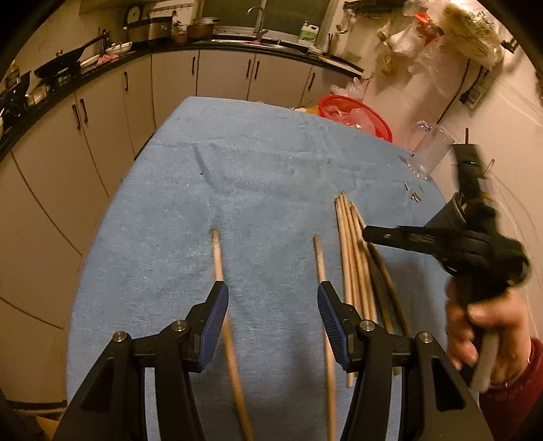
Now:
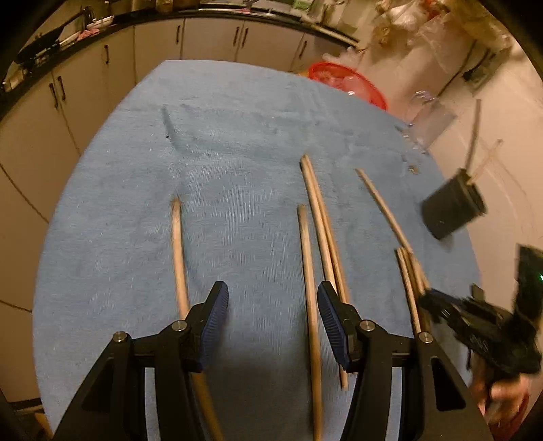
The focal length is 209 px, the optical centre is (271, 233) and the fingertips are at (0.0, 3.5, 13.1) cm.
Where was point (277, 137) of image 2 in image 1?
[294, 176]
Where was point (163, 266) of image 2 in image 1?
[204, 284]
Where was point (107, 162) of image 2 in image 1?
[146, 193]
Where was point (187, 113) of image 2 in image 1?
[216, 152]
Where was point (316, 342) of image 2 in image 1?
[329, 358]
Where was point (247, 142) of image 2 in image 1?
[269, 182]
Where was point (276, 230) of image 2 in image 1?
[296, 257]
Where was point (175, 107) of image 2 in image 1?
[205, 146]
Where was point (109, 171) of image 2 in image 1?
[149, 201]
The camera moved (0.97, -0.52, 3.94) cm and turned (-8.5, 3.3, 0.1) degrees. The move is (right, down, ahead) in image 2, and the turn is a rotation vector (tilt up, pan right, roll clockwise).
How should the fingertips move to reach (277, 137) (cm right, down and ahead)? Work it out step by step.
Match in image 1: (294, 176)
Lens distortion: small
Without the rotation = (294, 176) rotated by (8.5, -3.3, -0.1) degrees = (283, 141)
Disparity in x = 283 − 277 = 6 px, too small to triangulate
Depth by eye ≈ 23.9 cm
Right of the camera ≈ 0.7 cm
Down from the camera ≈ -11.8 cm
From the fingertips = (right, down, depth) − fingertips = (0.7, -11.8, 23.9) − (0.0, 3.5, 13.1) = (0.7, -15.3, 10.8) cm
Would the fingertips close on that exact spot? no
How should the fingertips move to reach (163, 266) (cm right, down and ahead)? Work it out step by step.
Match in image 1: (204, 284)
Lens distortion: too large to triangulate
Depth by eye ≈ 14.2 cm
Right of the camera ≈ -8.2 cm
Down from the camera ≈ 2.5 cm
From the fingertips = (right, down, depth) − fingertips = (-8.2, 2.5, 14.2) − (0.0, 3.5, 13.1) = (-8.2, -1.0, 1.1) cm
Would the fingertips close on that exact spot? no
